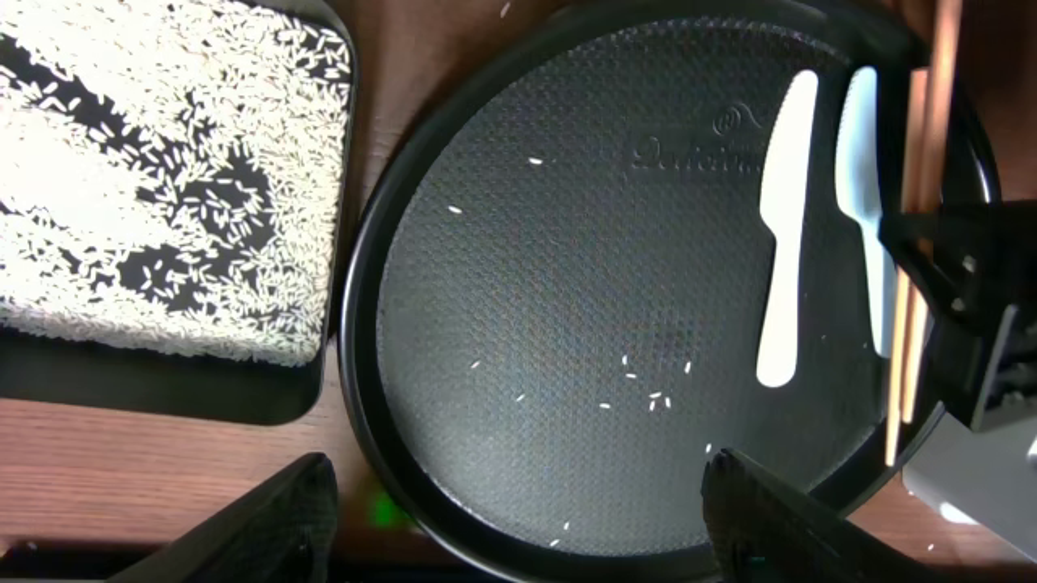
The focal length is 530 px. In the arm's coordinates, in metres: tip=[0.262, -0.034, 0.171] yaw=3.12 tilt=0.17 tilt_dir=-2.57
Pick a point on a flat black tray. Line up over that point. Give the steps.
Flat black tray: at (179, 381)
Where the gripper would land: (469, 234)
Offset right in the image ≈ -0.145 m
Offset up in the image ≈ -0.068 m
Image right, in the arm's axes = (cos(yaw), sin(yaw)) = (cos(3.12), sin(3.12)) = (-1.000, 0.022)
Image up, in the arm's axes = (-sin(yaw), cos(yaw)) = (-0.022, -1.000)
Move = offset right × image right + offset up × image up = -0.145 × (-1.000, 0.022) + (-0.068) × (-0.022, -1.000) = (0.146, 0.065) m
New position = tip + move = (0.262, -0.034) + (0.146, 0.065) = (0.408, 0.031) m
Distance to move = √(0.146² + 0.065²) = 0.160 m
Lined up to begin with (within 0.02 m)? 0.160 ≥ 0.02, so no
